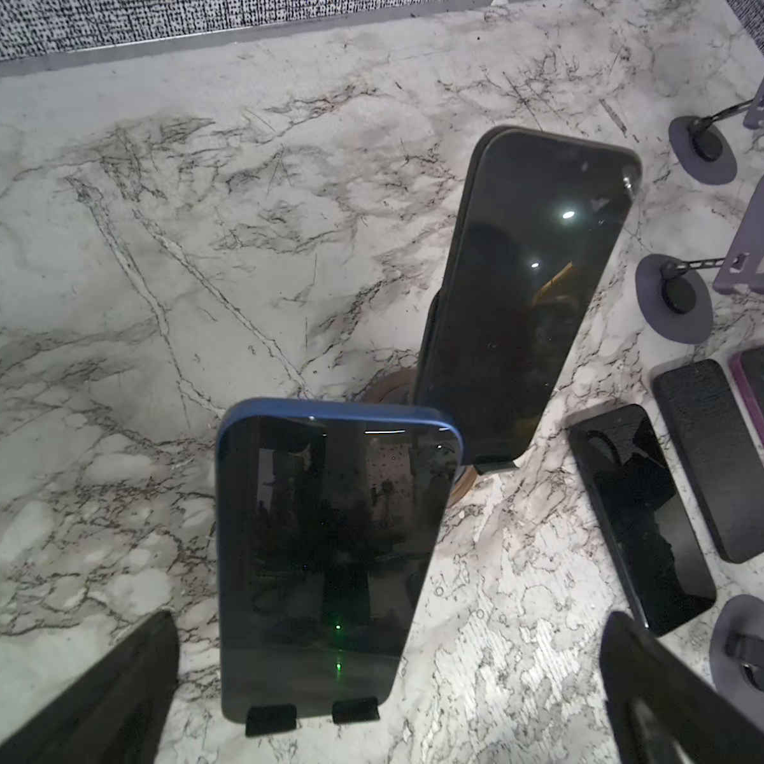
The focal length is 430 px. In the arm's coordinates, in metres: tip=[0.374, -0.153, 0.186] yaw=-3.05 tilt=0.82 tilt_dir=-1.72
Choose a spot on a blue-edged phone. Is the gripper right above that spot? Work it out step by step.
Blue-edged phone: at (332, 475)
Spot straight below the gripper: (343, 600)
Error right in the image ≈ -0.010 m
Error up in the image ≈ 0.033 m
Image right, in the arm's axes = (cos(yaw), sin(yaw)) = (cos(-3.05), sin(-3.05)) = (-0.996, -0.091)
Image up, in the arm's axes = (-sin(yaw), cos(yaw)) = (0.091, -0.996)
Move = error right × image right + error up × image up = -0.010 × (-0.996, -0.091) + 0.033 × (0.091, -0.996) = (0.013, -0.032) m
Target = tip + move = (0.374, -0.153) + (0.013, -0.032) = (0.387, -0.185) m
Distance to move = √(0.013² + (-0.032)²) = 0.035 m
Lined up (within 0.02 m)? 0.035 ≥ 0.02, so no
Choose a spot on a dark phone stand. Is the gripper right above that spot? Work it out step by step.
Dark phone stand: at (672, 293)
Spot straight below the gripper: (343, 600)
Error right in the image ≈ 0.300 m
Error up in the image ≈ 0.208 m
Image right, in the arm's axes = (cos(yaw), sin(yaw)) = (cos(-3.05), sin(-3.05)) = (-0.996, -0.091)
Image up, in the arm's axes = (-sin(yaw), cos(yaw)) = (0.091, -0.996)
Move = error right × image right + error up × image up = 0.300 × (-0.996, -0.091) + 0.208 × (0.091, -0.996) = (-0.280, -0.234) m
Target = tip + move = (0.374, -0.153) + (-0.280, -0.234) = (0.094, -0.387) m
Distance to move = √((-0.280)² + (-0.234)²) = 0.365 m
Lined up (within 0.02 m)? 0.365 ≥ 0.02, so no
